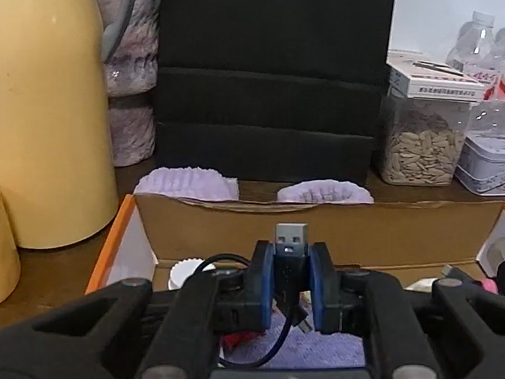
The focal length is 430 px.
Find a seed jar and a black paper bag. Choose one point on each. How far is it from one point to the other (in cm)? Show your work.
Seed jar: pixel (424, 139), depth ≈ 49.3 cm
Black paper bag: pixel (278, 37), depth ≈ 44.6 cm
Gap across the image ≈ 20.5 cm
Depth gap = 49.3 - 44.6 = 4.7 cm
Total distance = √(gap across the image² + depth gap²) = √(20.5² + 4.7²) = 21.0 cm
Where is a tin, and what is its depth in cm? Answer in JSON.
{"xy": [496, 171], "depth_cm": 50.0}
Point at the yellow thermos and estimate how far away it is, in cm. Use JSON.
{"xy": [33, 105], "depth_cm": 28.7}
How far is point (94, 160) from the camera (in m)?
0.351
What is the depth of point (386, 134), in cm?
51.1
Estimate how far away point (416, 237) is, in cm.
35.4
